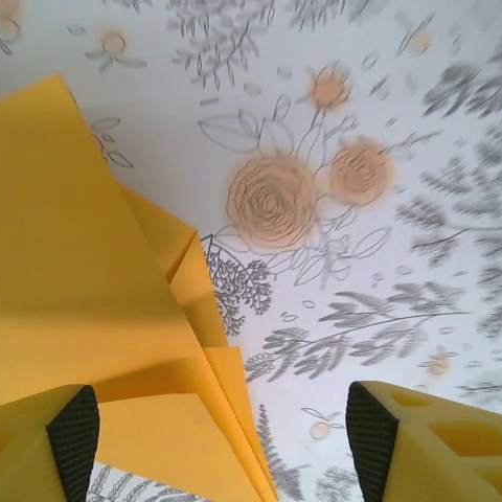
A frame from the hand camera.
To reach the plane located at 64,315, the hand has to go left.
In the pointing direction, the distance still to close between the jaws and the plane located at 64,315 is 4.3 cm.
